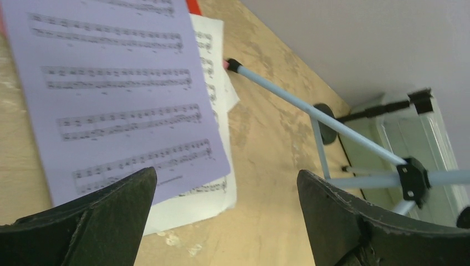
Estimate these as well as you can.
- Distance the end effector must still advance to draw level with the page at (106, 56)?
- It's 16.5 cm.
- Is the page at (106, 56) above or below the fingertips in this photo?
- In the photo, the page at (106, 56) is above the fingertips.
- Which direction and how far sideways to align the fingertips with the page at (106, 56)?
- Best guess: 14.2 cm to the left.
